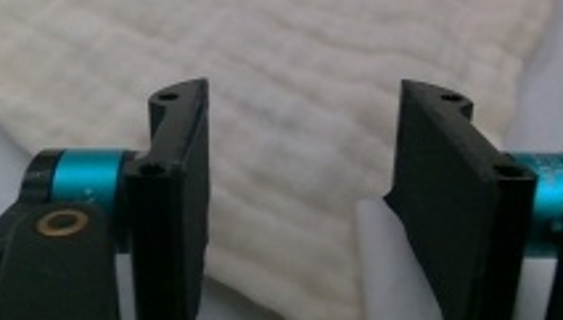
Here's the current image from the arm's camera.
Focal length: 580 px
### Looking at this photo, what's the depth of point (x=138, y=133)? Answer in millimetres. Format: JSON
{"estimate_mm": 114}

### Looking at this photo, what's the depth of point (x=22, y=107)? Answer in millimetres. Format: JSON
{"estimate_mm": 119}

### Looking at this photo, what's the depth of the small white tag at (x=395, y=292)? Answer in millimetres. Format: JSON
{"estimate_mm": 92}

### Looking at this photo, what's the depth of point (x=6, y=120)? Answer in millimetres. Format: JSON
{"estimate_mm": 118}

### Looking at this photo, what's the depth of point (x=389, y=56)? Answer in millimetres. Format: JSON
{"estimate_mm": 135}

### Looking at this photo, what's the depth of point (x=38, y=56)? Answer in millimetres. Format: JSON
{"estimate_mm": 125}

